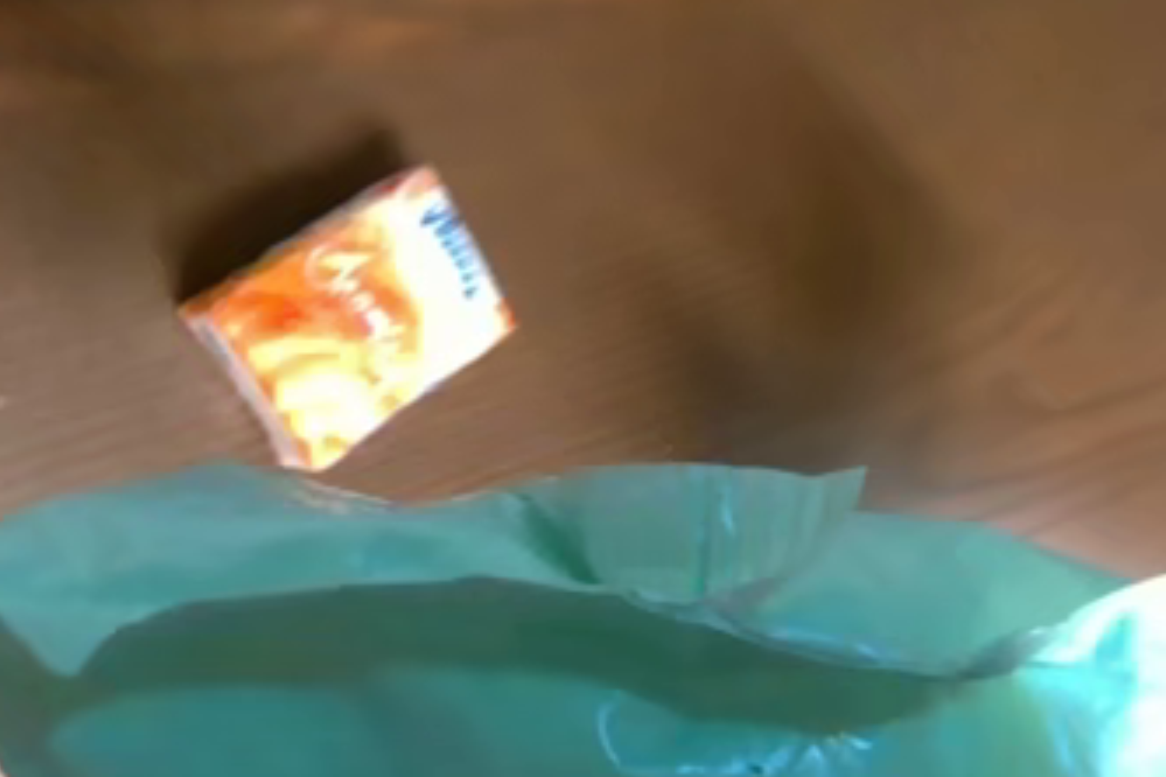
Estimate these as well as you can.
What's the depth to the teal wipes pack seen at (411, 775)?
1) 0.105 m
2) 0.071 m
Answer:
2
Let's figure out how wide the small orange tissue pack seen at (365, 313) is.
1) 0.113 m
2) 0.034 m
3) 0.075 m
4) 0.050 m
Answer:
3
